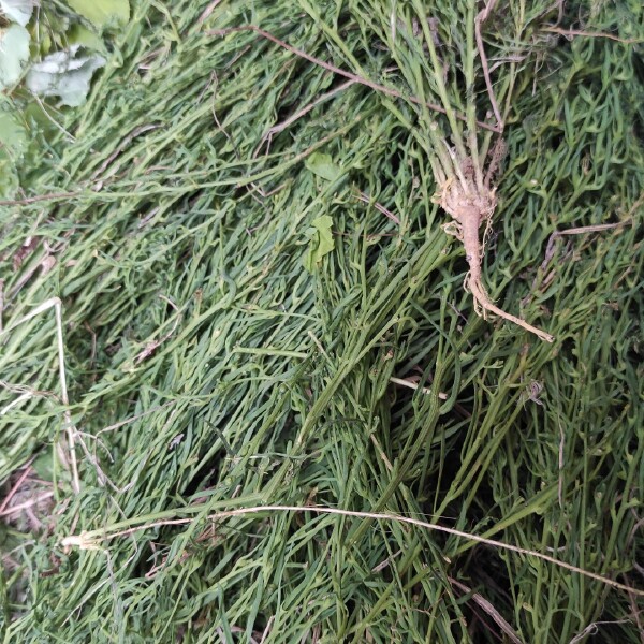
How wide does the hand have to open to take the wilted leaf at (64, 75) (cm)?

3 centimetres

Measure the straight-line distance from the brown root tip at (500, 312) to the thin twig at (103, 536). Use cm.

24 centimetres

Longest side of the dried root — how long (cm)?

10 centimetres

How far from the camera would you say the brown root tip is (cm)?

45 centimetres

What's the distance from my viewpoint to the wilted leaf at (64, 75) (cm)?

52 centimetres

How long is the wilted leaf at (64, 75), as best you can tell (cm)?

5 centimetres

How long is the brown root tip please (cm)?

5 centimetres

